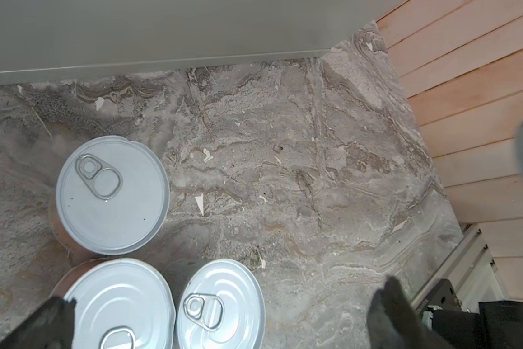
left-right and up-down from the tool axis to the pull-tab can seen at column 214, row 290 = right by 0.1 centimetres, then down by 10.8 centimetres
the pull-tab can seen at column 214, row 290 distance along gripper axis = 9.2 centimetres
